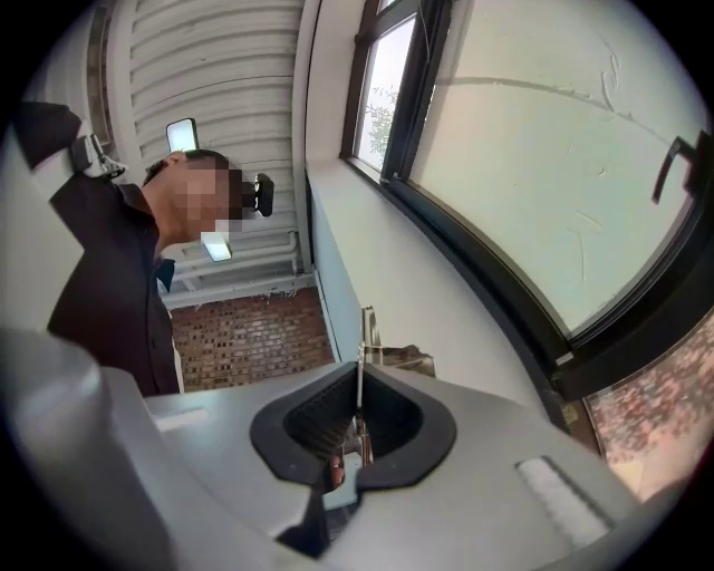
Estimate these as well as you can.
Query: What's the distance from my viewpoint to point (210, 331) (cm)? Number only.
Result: 135.9
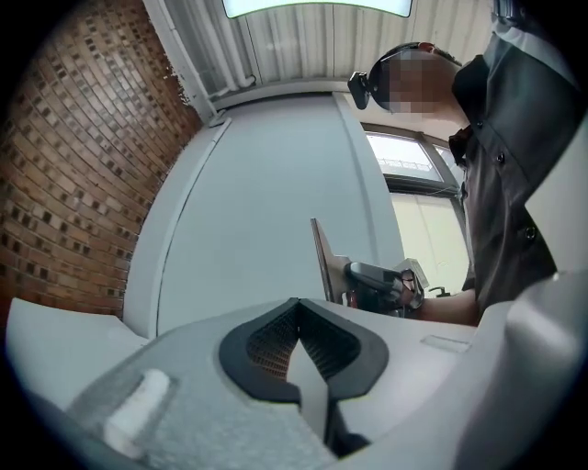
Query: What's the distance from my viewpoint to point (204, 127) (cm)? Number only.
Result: 101.7
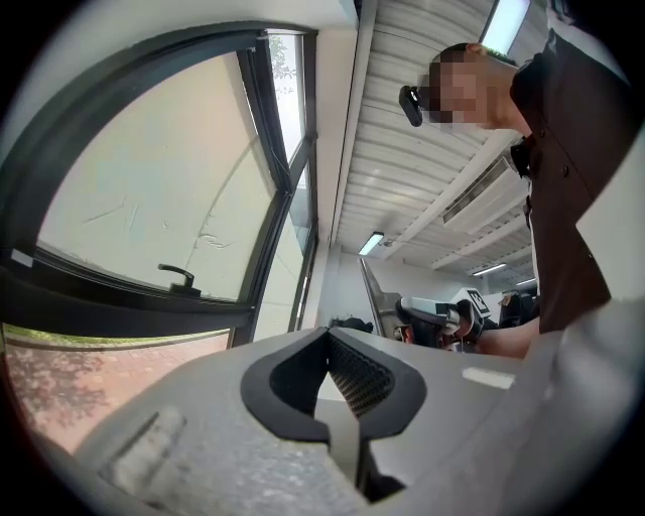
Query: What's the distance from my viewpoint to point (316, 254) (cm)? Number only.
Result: 358.4
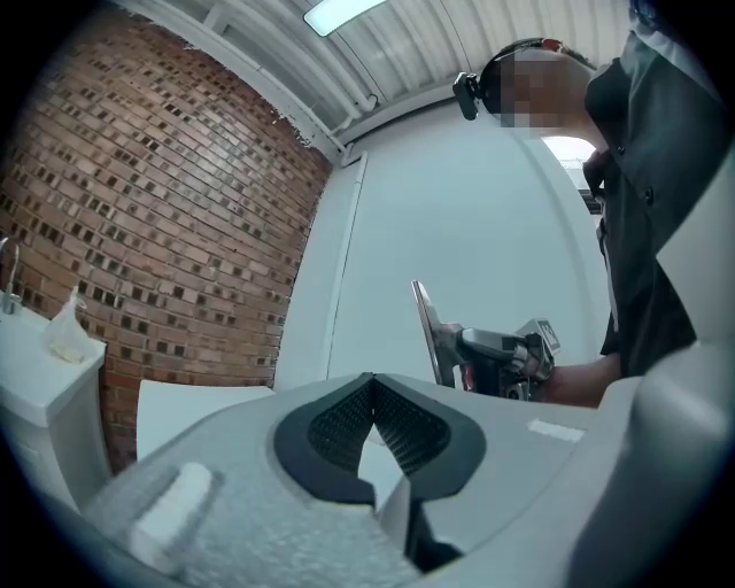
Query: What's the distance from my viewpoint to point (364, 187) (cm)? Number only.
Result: 95.5
